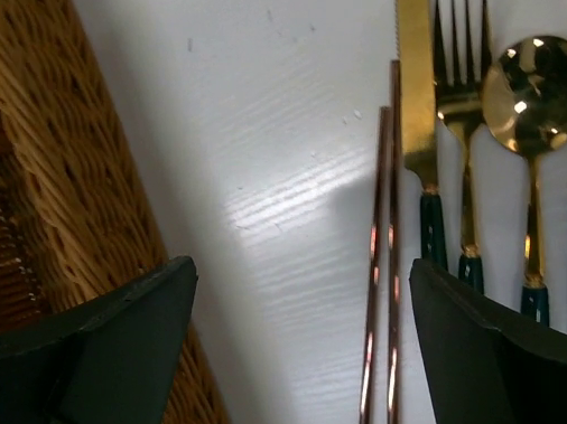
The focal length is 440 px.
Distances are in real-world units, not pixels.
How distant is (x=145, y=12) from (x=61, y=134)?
3.11 inches

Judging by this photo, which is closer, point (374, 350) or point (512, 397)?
point (512, 397)

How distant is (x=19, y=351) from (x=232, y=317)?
0.595ft

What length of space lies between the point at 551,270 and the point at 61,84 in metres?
0.249

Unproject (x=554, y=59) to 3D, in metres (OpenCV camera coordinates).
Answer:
(0.104, -0.059, 0.161)

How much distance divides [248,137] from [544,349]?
179 millimetres

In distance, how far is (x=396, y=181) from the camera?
20.1 centimetres

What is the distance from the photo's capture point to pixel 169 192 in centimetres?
25.1

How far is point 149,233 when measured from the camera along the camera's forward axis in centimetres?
25.0

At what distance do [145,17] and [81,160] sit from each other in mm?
83

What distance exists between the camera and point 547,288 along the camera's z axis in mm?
179

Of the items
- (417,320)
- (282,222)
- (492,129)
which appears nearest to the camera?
(417,320)

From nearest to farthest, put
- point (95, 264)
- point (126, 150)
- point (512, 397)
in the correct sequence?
point (512, 397), point (95, 264), point (126, 150)

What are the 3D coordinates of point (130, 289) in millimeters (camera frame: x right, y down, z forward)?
(-38, 19, 113)

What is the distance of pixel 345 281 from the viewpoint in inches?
8.65

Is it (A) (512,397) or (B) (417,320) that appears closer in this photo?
(A) (512,397)

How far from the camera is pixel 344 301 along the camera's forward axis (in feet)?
0.728

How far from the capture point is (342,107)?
205 millimetres

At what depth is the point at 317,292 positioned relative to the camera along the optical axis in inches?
8.93

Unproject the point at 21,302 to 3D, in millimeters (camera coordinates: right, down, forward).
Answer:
(-157, 55, 276)

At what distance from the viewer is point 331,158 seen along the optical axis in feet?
0.694
